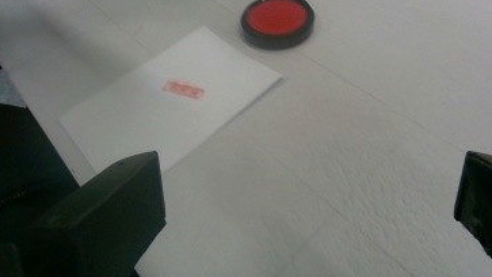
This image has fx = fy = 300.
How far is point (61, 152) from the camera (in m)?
0.217
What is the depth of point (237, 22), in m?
0.293
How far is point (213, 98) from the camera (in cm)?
23.9
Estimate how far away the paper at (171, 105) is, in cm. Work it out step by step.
Actual span ~ 14.9 cm
Opposite edges: (87, 159), (247, 58)
Span in the image = sqrt((247 - 87)**2 + (159 - 58)**2) = 189 px
Distance from the camera = focal length * actual span / span in the image = 300 * 14.9 / 189 = 23.7 cm
